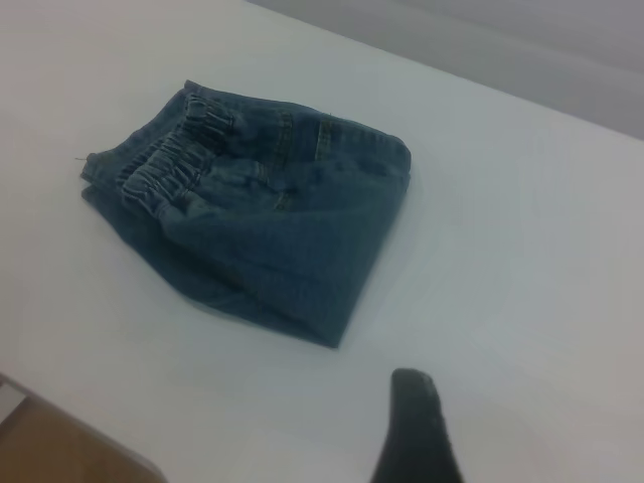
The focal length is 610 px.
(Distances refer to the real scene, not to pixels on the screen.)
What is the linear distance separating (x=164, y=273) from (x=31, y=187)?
0.18 metres

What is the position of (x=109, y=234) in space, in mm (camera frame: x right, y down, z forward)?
(-190, -11, 561)

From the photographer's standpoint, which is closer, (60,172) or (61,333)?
(61,333)

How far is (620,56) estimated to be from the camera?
0.74m

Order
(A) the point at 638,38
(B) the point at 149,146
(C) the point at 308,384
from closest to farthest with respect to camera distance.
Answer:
(C) the point at 308,384
(B) the point at 149,146
(A) the point at 638,38

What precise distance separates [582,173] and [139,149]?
0.46 m

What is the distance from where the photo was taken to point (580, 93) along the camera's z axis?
78.3 cm

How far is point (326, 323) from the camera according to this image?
48.5cm

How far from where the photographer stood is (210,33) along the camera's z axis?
0.79 meters

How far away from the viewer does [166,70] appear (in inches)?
28.51

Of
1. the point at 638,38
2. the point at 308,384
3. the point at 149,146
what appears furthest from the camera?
the point at 638,38

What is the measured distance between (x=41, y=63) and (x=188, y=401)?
46.4 centimetres

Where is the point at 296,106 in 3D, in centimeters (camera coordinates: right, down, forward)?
(-2.3, -15.1, 65.6)

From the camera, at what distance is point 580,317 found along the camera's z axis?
0.54 metres

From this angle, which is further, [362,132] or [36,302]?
[362,132]

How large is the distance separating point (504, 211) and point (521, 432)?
234 mm

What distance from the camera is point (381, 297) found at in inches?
21.34

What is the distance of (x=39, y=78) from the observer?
69.2 centimetres

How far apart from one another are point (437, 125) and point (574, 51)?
0.696ft

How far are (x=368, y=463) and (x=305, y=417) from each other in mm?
57

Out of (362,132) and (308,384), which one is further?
(362,132)

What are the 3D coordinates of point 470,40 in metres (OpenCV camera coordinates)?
(0.199, -0.270, 0.805)

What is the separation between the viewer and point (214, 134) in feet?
1.99
